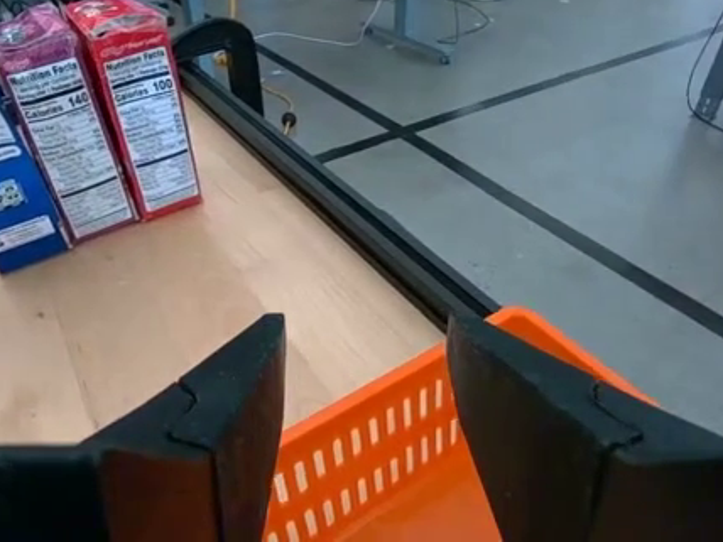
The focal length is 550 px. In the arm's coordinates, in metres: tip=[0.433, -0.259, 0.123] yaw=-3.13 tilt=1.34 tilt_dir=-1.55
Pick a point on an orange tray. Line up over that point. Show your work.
Orange tray: at (396, 451)
Where the gripper would land: below the picture
Offset right in the picture: about 0.014 m
Offset up in the picture: about 0.037 m
Picture right, in the arm's axes = (cos(yaw), sin(yaw)) = (cos(-3.13), sin(-3.13)) = (-1.000, -0.012)
Picture up, in the arm's axes = (-sin(yaw), cos(yaw)) = (0.012, -1.000)
Move = offset right * picture right + offset up * picture up = 0.014 * (-1.000, -0.012) + 0.037 * (0.012, -1.000) = (-0.014, -0.037) m
Goal = tip + move = (0.433, -0.259) + (-0.014, -0.037) = (0.419, -0.296) m
Distance to move = sqrt((-0.014)^2 + (-0.037)^2) = 0.040 m
Lined up before the move (within 0.02 m)? 0.040 >= 0.02, so no
